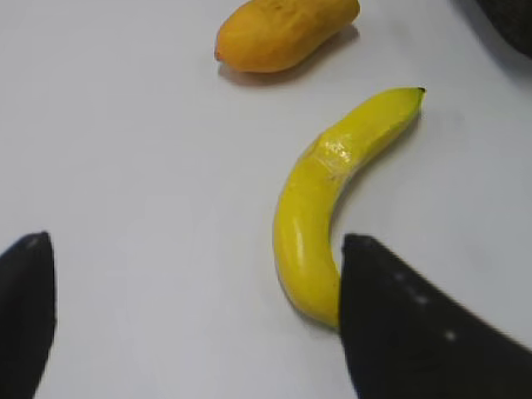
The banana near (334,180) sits 24.0 cm from the gripper's fingertips.
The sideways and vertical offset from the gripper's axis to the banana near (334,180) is 8.5 cm to the right and 8.0 cm down.
